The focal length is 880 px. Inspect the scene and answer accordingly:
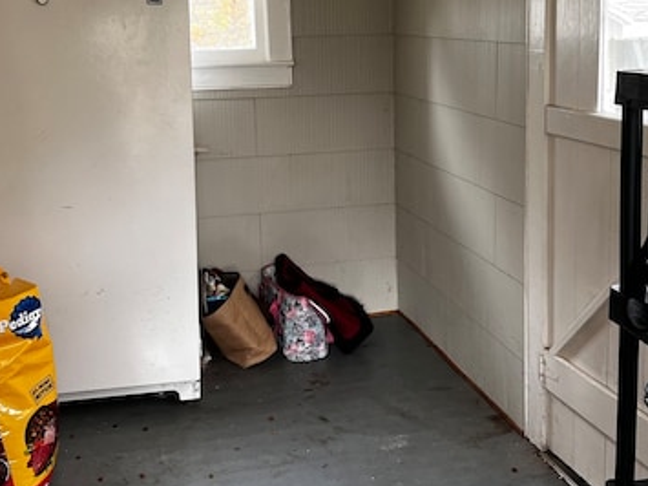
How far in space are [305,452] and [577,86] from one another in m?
1.56

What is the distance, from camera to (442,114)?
12.0 feet

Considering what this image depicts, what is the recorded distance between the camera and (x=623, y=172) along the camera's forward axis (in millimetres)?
1747

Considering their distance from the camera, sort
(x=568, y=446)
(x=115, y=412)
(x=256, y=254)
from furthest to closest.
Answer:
(x=256, y=254)
(x=115, y=412)
(x=568, y=446)

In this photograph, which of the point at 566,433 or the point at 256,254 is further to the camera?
the point at 256,254

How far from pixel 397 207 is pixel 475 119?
108cm

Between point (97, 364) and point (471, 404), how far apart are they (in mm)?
1433

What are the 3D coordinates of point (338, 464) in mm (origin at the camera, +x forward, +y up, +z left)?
(3065, -749, -53)

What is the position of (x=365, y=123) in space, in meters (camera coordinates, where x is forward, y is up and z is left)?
(4.24, 0.58, -0.20)

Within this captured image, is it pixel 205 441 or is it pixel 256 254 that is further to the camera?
pixel 256 254

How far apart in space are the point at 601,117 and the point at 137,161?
66.5 inches

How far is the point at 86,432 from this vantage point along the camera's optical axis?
11.1 ft

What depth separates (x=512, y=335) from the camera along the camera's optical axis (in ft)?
10.5

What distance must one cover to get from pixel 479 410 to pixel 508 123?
1.11 m

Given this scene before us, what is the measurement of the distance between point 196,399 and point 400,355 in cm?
93

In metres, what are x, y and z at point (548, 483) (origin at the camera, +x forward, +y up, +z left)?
(2.88, -0.77, -0.73)

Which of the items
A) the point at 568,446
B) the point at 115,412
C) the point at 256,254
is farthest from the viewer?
the point at 256,254

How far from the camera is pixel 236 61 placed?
3.99 meters

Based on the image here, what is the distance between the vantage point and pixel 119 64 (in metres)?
3.19

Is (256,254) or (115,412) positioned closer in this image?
(115,412)

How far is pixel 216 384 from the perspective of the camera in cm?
374

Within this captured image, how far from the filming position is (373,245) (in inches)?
173

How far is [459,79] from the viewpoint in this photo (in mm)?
3440
